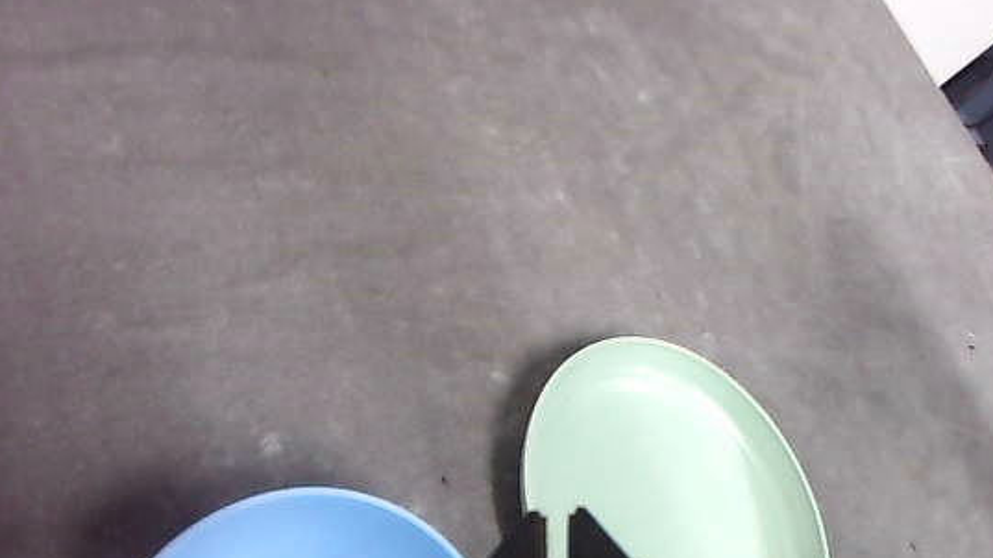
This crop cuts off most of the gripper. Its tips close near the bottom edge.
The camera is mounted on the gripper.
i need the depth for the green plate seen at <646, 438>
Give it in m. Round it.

Roughly 0.47m

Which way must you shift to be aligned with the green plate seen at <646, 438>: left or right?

Right

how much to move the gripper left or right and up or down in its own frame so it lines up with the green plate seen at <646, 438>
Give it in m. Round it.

Right 0.05m, down 0.15m

